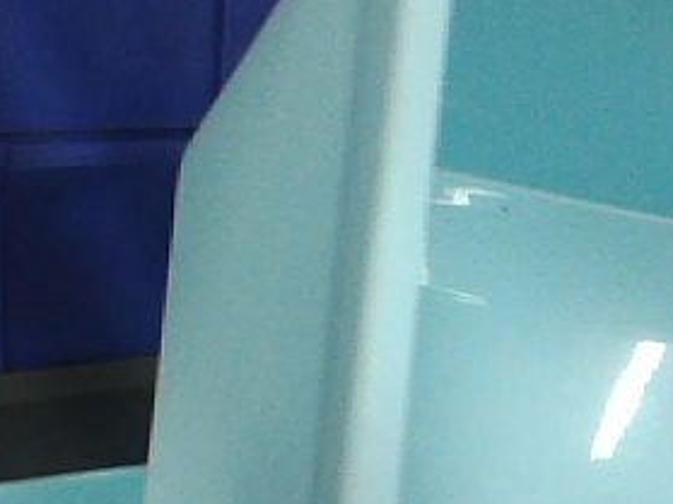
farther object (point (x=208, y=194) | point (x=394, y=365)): point (x=208, y=194)
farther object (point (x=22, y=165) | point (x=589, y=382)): point (x=22, y=165)
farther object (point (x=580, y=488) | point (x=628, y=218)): point (x=628, y=218)
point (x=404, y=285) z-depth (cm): 11.1
